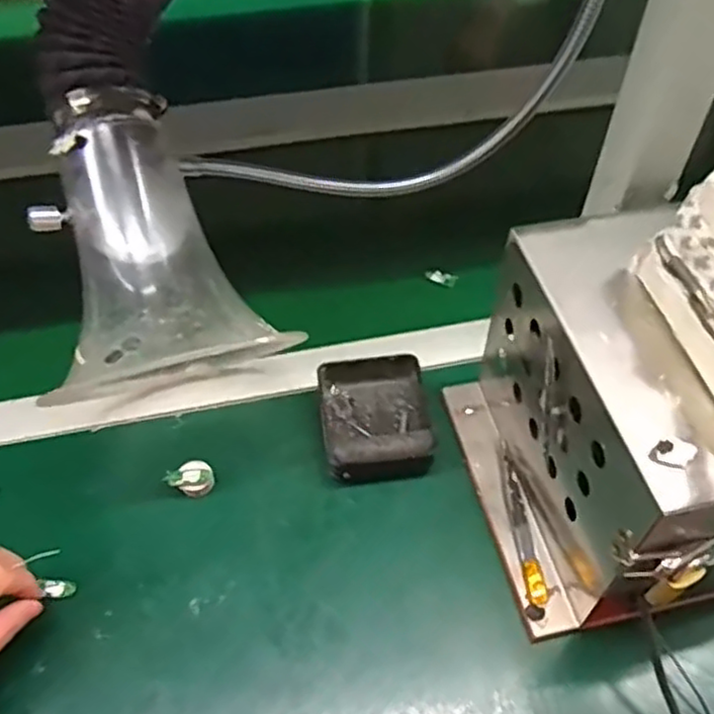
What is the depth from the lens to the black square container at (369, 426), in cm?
51.7
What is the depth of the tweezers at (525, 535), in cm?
46.9
